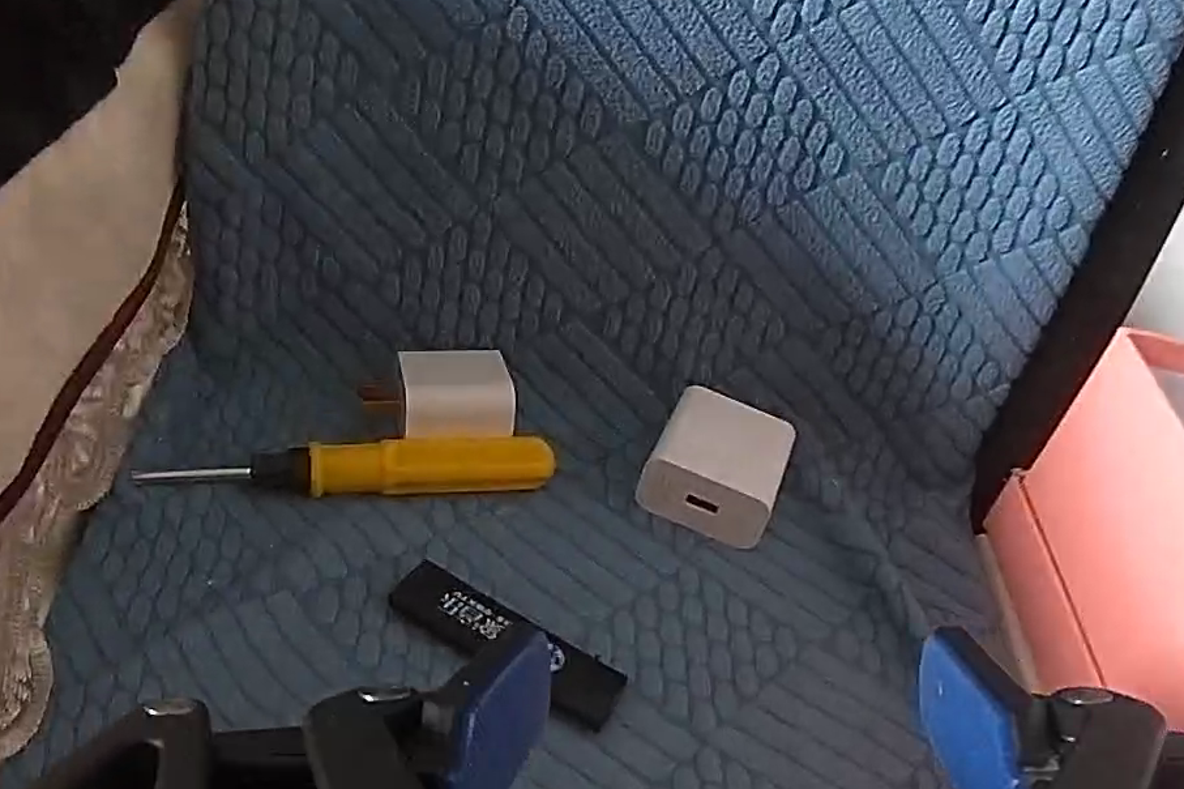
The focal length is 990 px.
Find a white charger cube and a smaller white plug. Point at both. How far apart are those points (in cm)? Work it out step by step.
White charger cube: at (716, 465), depth ≈ 38.0 cm
Smaller white plug: at (451, 393), depth ≈ 36.4 cm
Offset across the image ≈ 10.4 cm
Depth offset = 38.0 - 36.4 = 1.6 cm
Distance = √(offset across the image² + depth offset²) = √(10.4² + 1.6²) = 10.5 cm
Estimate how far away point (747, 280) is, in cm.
40.4
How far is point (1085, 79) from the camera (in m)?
0.339
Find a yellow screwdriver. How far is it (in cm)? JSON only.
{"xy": [405, 465], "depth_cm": 34.8}
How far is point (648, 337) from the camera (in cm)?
41.1
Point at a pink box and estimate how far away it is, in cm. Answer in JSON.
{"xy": [1131, 593], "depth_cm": 36.6}
